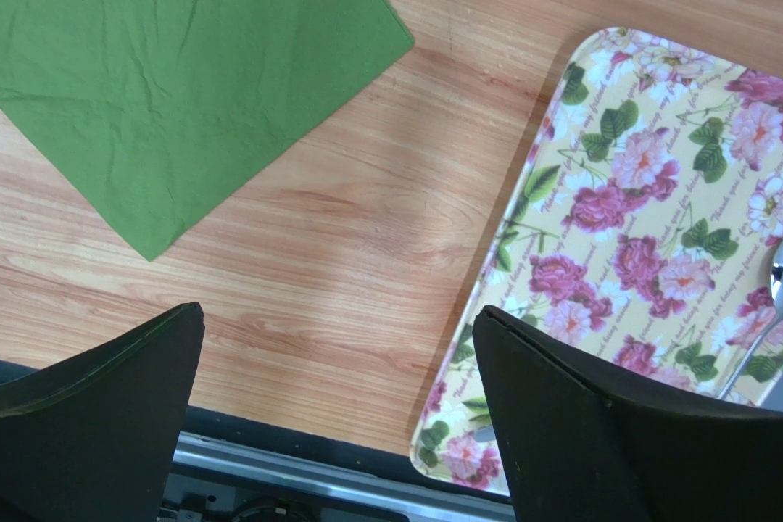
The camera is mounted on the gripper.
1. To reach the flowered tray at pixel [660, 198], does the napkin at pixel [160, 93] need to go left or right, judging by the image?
Right.
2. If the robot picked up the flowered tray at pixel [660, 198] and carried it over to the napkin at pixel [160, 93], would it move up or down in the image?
Up.
